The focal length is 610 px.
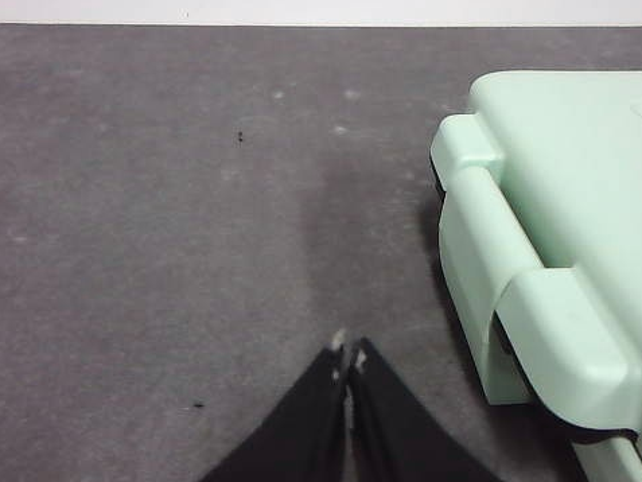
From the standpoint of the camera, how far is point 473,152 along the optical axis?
0.27 m

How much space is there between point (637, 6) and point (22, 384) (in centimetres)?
74.5

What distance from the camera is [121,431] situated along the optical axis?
249 mm

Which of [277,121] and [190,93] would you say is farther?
[190,93]

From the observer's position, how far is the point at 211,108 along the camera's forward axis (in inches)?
19.60

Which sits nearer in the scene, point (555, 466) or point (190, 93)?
point (555, 466)

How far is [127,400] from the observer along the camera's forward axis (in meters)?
0.26

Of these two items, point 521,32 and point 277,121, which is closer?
point 277,121

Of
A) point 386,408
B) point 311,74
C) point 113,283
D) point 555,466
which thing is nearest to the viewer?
point 386,408

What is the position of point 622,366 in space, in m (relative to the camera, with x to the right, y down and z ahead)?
(0.084, 0.035, 0.169)

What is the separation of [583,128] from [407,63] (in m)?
0.34

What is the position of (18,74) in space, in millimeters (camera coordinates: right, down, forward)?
(-266, -147, 549)

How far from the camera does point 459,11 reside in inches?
27.23

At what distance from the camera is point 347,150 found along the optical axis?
0.44 metres

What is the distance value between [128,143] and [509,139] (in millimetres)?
282

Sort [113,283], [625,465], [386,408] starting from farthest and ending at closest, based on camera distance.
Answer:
[113,283], [625,465], [386,408]

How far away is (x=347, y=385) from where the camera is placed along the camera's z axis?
4.09 inches

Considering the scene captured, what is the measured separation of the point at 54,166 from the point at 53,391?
0.657 feet

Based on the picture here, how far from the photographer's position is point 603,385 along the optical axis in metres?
0.17

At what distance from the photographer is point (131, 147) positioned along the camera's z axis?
1.444ft

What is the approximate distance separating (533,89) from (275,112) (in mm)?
235

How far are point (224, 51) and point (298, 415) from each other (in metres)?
0.57

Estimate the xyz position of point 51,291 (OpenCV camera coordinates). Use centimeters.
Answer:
(-13.4, 2.5, 31.5)
